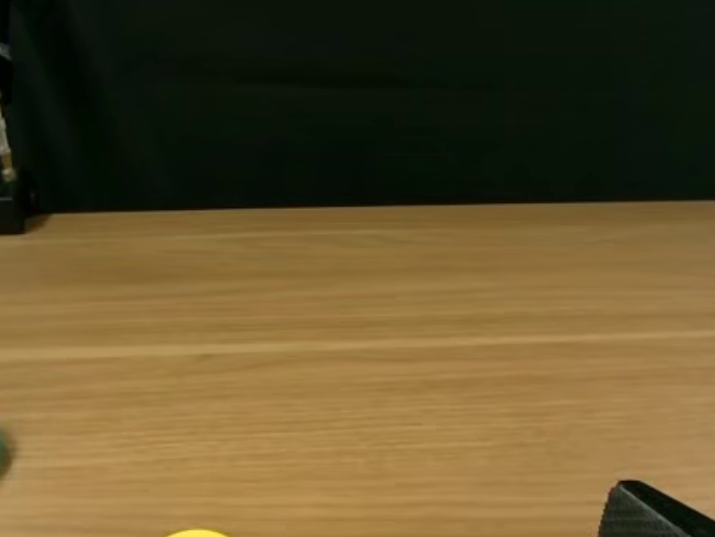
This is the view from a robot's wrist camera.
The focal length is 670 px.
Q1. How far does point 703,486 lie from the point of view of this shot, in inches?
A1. I'd estimate 13.4 inches.

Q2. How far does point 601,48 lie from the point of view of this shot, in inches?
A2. I'd estimate 28.0 inches.

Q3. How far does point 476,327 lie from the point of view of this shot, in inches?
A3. I'd estimate 18.0 inches.

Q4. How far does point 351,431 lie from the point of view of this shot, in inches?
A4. I'd estimate 14.0 inches.

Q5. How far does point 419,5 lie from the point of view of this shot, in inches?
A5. I'd estimate 26.5 inches.

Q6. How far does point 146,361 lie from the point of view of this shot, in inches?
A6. I'd estimate 15.7 inches.

